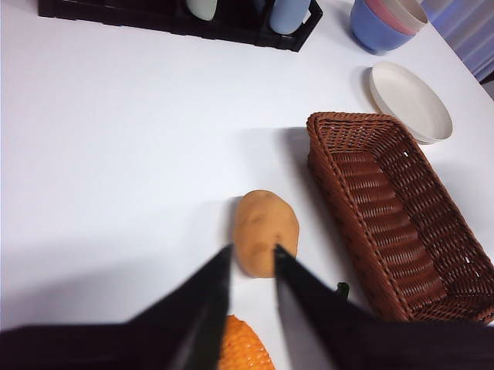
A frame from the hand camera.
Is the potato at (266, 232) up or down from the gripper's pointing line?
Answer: down
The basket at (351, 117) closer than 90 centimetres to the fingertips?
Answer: yes
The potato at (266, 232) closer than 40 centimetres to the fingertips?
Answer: yes
